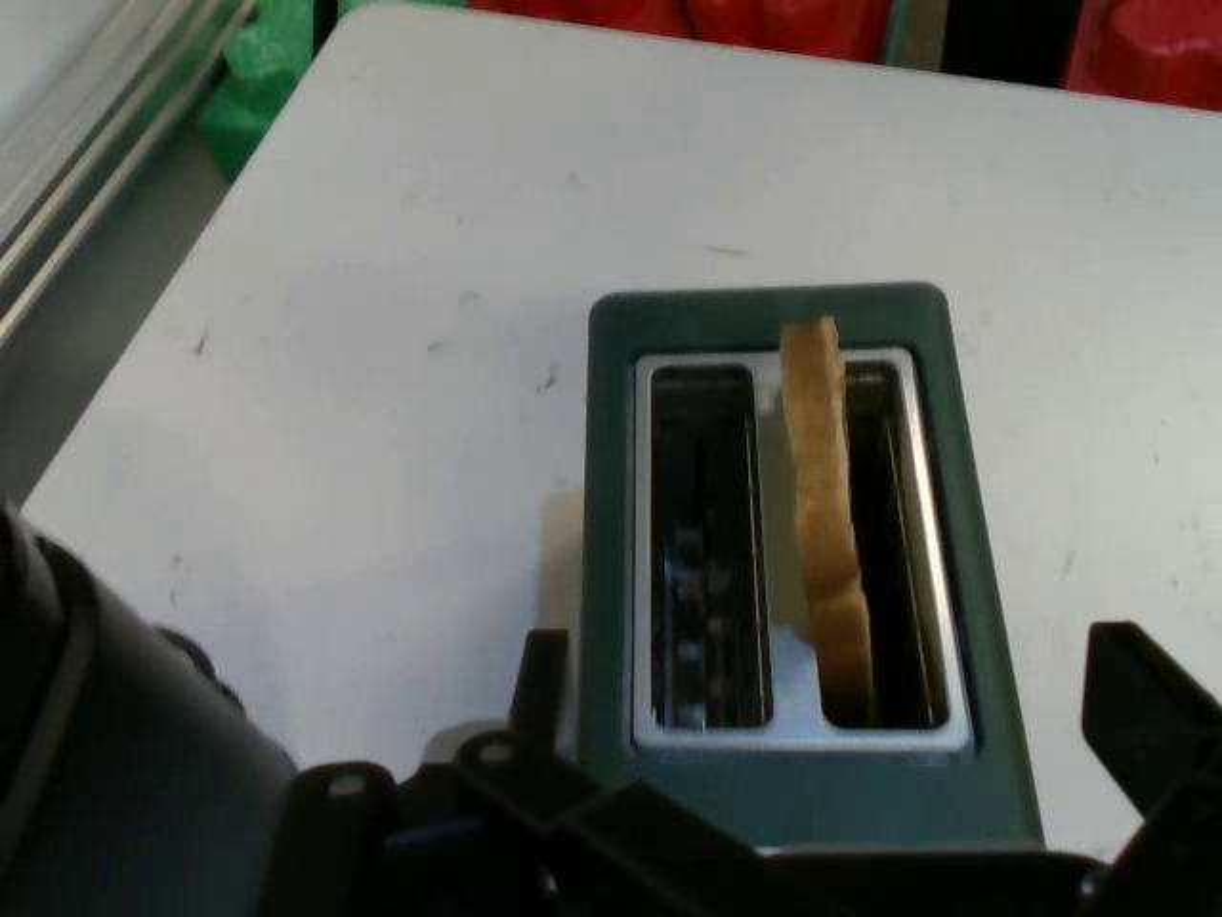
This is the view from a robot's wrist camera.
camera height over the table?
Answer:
0.475 m
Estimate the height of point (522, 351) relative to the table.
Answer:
0.000 m
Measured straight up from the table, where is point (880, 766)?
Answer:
0.161 m
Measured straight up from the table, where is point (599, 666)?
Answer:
0.157 m
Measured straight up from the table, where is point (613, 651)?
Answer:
0.158 m
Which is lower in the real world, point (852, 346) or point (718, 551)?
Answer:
point (718, 551)
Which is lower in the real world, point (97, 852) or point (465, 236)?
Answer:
point (465, 236)
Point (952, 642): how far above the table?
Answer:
0.160 m
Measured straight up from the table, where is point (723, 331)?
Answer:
0.159 m
